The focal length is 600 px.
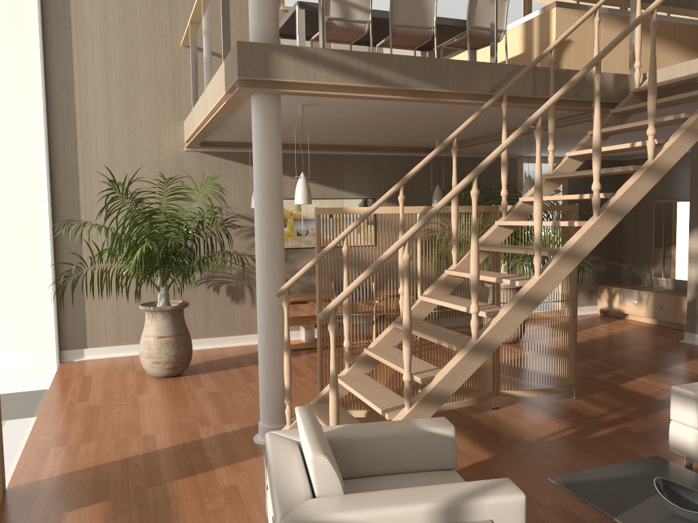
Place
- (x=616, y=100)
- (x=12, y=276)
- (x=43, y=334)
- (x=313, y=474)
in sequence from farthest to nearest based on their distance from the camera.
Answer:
(x=43, y=334) → (x=616, y=100) → (x=12, y=276) → (x=313, y=474)

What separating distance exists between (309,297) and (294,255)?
2.08 ft

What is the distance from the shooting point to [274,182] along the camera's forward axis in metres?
4.10

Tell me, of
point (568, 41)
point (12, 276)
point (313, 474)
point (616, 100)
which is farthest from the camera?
point (568, 41)

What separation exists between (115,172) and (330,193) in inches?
101

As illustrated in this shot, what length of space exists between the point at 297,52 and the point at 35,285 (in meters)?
3.10

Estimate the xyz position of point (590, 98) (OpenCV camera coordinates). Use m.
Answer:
(1.93, -1.31, 4.83)

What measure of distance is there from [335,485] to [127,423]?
303cm

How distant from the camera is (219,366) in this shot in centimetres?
645

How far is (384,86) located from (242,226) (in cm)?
364

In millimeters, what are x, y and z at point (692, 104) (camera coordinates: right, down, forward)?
(2670, -1220, 4693)

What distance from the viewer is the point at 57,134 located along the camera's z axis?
662cm

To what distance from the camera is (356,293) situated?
21.6 feet

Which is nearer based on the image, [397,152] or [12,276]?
[12,276]

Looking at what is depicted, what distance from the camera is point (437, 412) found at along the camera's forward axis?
484cm

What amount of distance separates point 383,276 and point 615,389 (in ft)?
11.4

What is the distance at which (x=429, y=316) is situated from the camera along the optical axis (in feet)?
27.5

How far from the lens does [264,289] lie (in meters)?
4.15

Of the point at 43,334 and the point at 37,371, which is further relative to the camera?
the point at 43,334

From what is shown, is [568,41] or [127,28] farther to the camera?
[127,28]

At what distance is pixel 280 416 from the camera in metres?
4.23

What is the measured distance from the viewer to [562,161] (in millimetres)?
4641

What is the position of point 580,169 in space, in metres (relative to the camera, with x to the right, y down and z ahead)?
(3.50, -1.39, 9.15)
